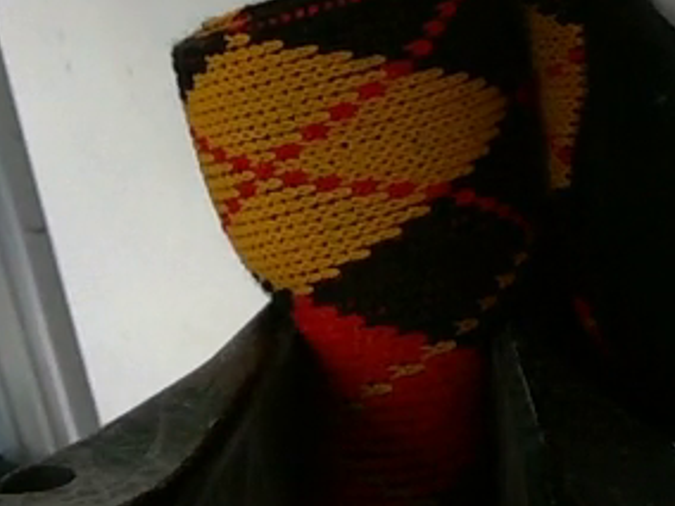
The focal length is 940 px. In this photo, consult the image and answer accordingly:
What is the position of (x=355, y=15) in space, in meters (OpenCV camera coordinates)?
(0.002, -0.029, 0.112)

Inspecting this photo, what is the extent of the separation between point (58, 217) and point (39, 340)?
0.178ft

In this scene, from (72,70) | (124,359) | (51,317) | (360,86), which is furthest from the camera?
(51,317)

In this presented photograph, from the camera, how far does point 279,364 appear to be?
4.40 inches

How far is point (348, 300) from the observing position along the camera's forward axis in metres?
0.116

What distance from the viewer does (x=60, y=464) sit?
0.084 metres

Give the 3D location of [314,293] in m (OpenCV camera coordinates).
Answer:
(-0.003, 0.005, 0.117)

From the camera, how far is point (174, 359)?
0.839ft

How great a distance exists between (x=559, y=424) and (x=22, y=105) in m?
0.214

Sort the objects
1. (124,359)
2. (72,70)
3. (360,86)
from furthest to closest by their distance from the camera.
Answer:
1. (124,359)
2. (72,70)
3. (360,86)

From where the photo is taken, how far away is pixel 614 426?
0.293 ft

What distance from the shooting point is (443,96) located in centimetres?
11.1

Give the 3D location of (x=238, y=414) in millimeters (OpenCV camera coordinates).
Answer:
(-10, 16, 96)

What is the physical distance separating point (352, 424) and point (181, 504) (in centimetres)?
4.9

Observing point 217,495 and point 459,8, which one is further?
point 459,8

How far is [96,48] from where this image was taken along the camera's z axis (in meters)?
0.229

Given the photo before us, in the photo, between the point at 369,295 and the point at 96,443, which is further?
the point at 369,295

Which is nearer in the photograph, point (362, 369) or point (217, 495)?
point (217, 495)

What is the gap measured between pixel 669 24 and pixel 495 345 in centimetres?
5.0

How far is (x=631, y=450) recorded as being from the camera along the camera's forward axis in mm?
83

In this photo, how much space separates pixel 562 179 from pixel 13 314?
23.9cm

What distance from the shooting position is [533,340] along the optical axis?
4.56 inches
